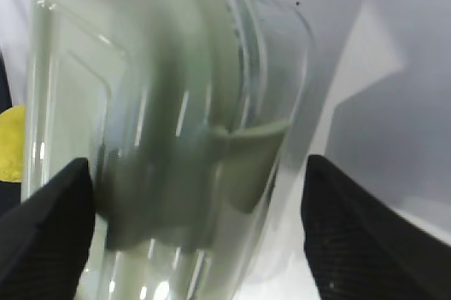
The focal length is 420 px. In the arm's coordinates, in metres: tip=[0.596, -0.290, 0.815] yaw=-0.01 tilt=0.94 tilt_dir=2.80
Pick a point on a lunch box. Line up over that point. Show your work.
Lunch box: pixel (163, 121)
Spot straight below the gripper: (195, 184)
Offset right in the picture ≈ 0.017 m (as if seen from straight overhead; perspective puts the point's pixel left of the landing spot)
Offset up in the picture ≈ 0.024 m
Picture right, in the arm's axes = (cos(yaw), sin(yaw)) = (cos(-0.01), sin(-0.01)) = (1.000, -0.010)
Picture up, in the arm's axes = (-sin(yaw), cos(yaw)) = (0.010, 1.000)
Move = offset right * picture right + offset up * picture up = 0.017 * (1.000, -0.010) + 0.024 * (0.010, 1.000) = (0.017, 0.024) m
Goal = tip + move = (0.596, -0.290) + (0.017, 0.024) = (0.613, -0.266) m
Length of the move = sqrt(0.017^2 + 0.024^2) = 0.029 m
Lined up already (within 0.02 m)? 0.029 >= 0.02, so no
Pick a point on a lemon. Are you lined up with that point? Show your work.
Lemon: pixel (2, 145)
Spot straight below the gripper: (195, 184)
Offset right in the picture ≈ -0.188 m
Offset up in the picture ≈ -0.028 m (as if seen from straight overhead; perspective puts the point's pixel above the landing spot)
Picture right, in the arm's axes = (cos(yaw), sin(yaw)) = (cos(-0.01), sin(-0.01)) = (1.000, -0.010)
Picture up, in the arm's axes = (-sin(yaw), cos(yaw)) = (0.010, 1.000)
Move = offset right * picture right + offset up * picture up = -0.188 * (1.000, -0.010) + (-0.028) * (0.010, 1.000) = (-0.188, -0.026) m
Goal = tip + move = (0.596, -0.290) + (-0.188, -0.026) = (0.408, -0.316) m
Length of the move = sqrt((-0.188)^2 + (-0.026)^2) = 0.190 m
Lined up (within 0.02 m)? 0.190 >= 0.02, so no
